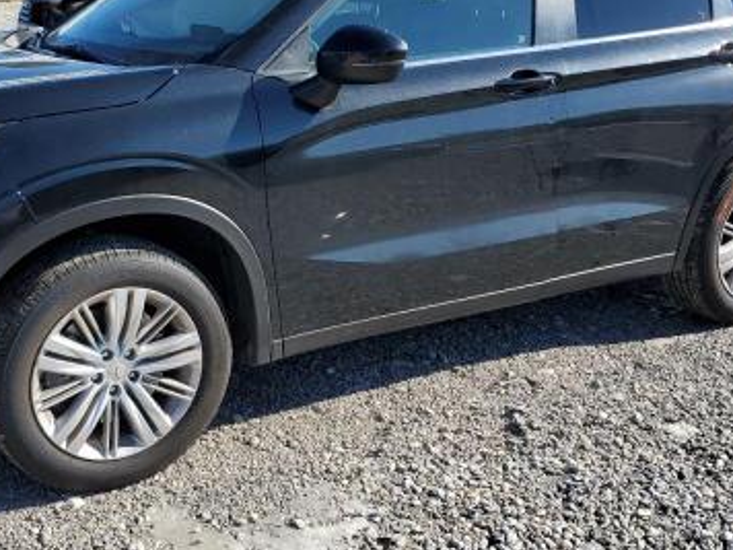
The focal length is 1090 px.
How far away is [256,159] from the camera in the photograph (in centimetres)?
340

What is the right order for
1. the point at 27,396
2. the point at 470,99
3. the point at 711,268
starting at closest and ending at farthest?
the point at 27,396 < the point at 470,99 < the point at 711,268

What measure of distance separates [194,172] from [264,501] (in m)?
1.04

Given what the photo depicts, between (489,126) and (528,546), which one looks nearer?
(528,546)

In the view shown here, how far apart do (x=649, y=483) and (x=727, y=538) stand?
0.36 m

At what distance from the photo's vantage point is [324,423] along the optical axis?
3.93 m

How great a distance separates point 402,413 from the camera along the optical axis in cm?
403

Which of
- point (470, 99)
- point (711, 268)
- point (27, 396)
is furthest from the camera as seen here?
point (711, 268)

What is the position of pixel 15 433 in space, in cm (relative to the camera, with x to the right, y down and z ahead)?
(-103, 47, 315)

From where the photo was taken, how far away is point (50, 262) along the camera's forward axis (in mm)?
3145

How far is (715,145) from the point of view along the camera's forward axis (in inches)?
181

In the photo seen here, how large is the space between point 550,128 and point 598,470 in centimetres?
124

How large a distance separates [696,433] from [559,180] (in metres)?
1.03

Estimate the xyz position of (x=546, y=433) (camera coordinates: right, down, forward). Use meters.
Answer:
(0.63, 0.56, 3.92)

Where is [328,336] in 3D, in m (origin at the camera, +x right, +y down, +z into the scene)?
(-0.13, 0.21, 3.72)

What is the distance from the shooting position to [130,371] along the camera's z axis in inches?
131

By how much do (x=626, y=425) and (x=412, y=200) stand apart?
1.14m

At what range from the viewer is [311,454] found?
12.2 feet

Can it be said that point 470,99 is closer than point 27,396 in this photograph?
No

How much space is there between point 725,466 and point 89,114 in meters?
2.35

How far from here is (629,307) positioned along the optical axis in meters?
5.25

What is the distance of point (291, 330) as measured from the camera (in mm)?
3634

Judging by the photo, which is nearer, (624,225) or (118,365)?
(118,365)
